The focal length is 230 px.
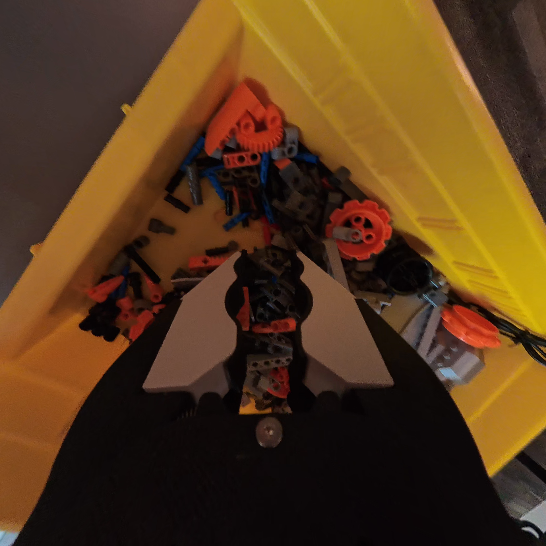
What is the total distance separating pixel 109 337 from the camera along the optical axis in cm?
15.6

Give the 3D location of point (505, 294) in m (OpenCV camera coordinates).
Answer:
(0.146, 0.013, 0.144)

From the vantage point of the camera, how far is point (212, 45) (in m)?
0.09

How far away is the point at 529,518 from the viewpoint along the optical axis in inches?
90.32

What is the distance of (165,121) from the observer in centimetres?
9.9

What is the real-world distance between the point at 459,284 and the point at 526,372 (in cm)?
7.7

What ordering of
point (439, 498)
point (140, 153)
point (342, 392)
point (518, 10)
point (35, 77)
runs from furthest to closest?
point (518, 10) > point (35, 77) > point (140, 153) > point (342, 392) > point (439, 498)

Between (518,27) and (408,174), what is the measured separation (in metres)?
1.43

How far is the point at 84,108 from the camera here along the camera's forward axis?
0.422ft

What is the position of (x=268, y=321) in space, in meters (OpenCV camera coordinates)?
(-0.003, 0.031, 0.148)

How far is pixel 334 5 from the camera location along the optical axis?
0.07 metres

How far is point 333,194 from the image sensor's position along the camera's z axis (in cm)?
14.0

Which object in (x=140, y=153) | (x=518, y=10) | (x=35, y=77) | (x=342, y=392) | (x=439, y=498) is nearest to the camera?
(x=439, y=498)

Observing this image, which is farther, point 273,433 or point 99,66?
point 99,66

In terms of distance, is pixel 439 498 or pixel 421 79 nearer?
pixel 439 498

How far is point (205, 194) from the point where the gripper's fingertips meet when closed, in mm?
59

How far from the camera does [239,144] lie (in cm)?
14.0

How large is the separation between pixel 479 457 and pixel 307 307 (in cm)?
6.1

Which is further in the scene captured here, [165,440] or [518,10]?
[518,10]

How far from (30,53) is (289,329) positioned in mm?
200

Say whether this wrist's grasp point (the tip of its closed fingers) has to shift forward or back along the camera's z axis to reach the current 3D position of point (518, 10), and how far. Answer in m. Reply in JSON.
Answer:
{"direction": "forward", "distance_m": 0.688}

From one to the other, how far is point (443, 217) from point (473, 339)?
0.10m

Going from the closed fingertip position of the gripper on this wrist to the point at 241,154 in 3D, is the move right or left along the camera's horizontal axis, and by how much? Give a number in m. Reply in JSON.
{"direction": "left", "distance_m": 0.018}

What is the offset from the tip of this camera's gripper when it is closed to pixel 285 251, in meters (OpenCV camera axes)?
(0.010, -0.002, 0.002)

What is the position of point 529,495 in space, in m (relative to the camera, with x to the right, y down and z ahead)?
(2.629, 2.277, 2.347)

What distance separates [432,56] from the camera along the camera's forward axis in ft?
0.22

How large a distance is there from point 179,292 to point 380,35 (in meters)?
0.16
